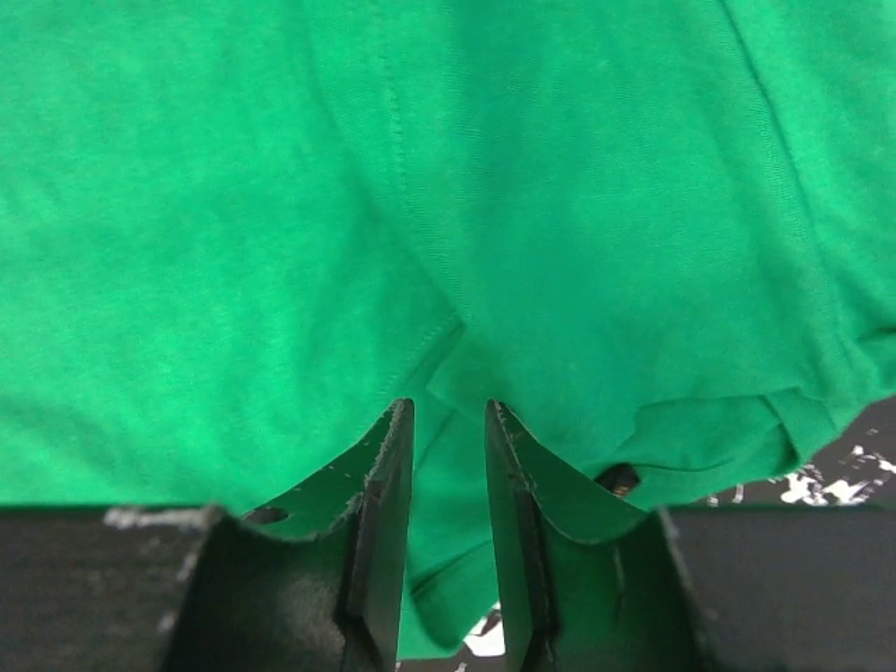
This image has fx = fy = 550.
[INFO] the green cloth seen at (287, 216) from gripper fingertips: 0.068 metres
